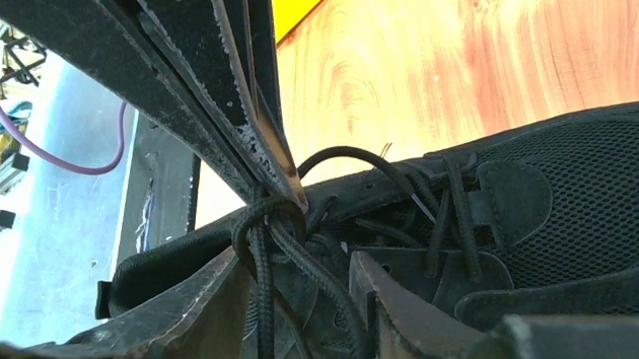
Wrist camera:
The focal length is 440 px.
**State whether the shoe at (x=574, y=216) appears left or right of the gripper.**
The shoe at (x=574, y=216)? right.

